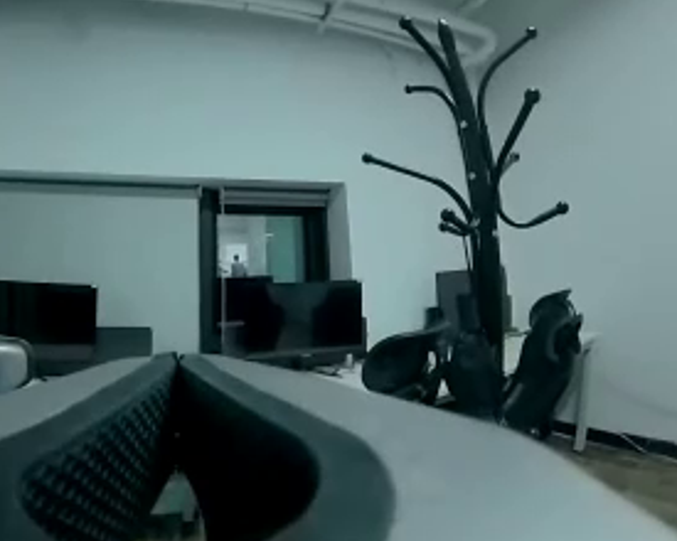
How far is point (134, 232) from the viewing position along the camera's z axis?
1781mm

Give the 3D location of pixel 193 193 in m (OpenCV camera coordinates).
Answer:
(-0.794, -0.418, 1.957)

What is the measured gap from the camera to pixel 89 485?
0.063 m

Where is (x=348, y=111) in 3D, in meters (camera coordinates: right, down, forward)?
(0.112, -1.022, 2.394)

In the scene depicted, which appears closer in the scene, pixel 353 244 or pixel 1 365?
pixel 1 365

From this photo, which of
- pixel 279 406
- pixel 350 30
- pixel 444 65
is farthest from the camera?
pixel 350 30

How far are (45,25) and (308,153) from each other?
1810 mm

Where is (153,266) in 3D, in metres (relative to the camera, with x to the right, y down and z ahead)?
(-0.963, 0.017, 1.852)

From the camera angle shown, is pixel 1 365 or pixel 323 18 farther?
pixel 323 18

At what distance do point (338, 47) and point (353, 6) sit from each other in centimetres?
34.8

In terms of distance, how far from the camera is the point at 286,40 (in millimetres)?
2150

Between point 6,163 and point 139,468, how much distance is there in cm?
206.0

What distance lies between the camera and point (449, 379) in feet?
2.233

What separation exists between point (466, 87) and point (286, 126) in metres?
1.643

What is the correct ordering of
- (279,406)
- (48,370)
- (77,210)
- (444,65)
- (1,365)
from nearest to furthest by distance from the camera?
(279,406) → (1,365) → (444,65) → (48,370) → (77,210)

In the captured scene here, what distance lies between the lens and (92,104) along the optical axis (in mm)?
1521

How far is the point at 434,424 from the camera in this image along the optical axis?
83 millimetres

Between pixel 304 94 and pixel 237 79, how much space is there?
0.450 meters

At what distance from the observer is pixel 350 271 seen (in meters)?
2.379

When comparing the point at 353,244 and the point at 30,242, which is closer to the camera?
the point at 30,242

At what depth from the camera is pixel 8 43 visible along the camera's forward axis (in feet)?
3.993

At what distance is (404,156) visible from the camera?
8.691ft

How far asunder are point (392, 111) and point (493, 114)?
0.942 m
